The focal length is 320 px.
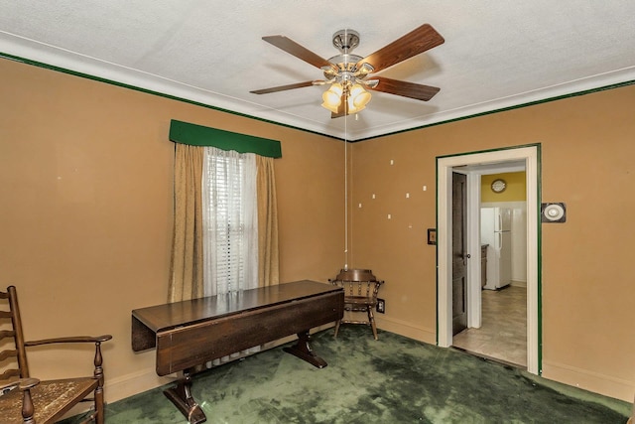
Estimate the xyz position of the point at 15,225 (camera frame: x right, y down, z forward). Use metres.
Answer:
(-1.92, 0.09, 2.02)

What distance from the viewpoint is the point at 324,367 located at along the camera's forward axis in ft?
9.53

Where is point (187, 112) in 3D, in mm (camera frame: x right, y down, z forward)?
(-1140, -867, 2770)

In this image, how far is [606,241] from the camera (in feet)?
8.17

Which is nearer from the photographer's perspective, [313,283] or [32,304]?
[32,304]

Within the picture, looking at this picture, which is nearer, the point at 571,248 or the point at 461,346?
the point at 571,248

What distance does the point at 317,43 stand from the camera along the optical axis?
1957 millimetres

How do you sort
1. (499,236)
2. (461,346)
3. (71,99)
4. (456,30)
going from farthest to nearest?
(499,236) → (461,346) → (71,99) → (456,30)

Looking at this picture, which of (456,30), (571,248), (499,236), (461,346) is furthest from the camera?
(499,236)

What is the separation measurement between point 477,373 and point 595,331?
0.97m

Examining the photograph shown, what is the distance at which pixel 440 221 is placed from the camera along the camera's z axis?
3.43m

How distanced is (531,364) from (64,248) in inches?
152

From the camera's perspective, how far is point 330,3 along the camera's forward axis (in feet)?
5.21

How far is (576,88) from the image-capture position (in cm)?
259

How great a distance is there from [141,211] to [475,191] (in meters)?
3.70

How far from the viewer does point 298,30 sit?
1.83 metres

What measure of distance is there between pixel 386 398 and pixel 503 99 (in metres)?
2.76

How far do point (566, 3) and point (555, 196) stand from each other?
1639 millimetres

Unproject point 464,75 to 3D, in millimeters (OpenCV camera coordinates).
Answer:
(1130, -1042, 2430)

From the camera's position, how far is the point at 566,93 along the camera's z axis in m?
2.65

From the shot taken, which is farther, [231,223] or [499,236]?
[499,236]

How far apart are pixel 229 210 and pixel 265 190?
0.43 metres

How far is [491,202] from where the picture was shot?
6.62m
